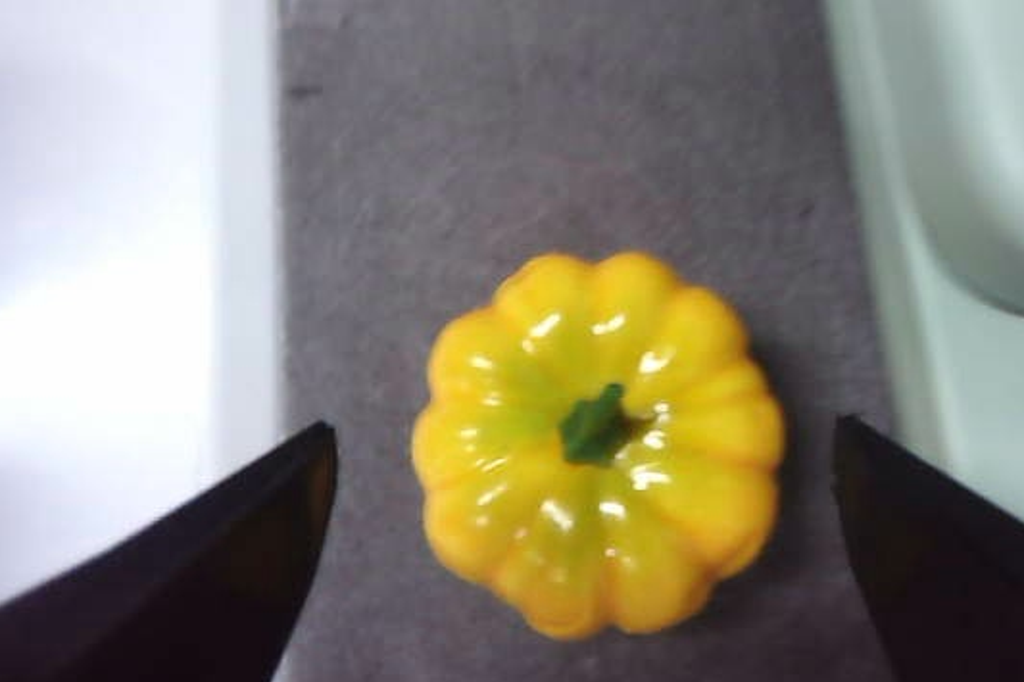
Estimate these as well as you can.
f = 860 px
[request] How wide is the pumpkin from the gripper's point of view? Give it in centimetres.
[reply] 7.4 cm
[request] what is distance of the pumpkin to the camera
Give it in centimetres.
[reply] 16.5 cm
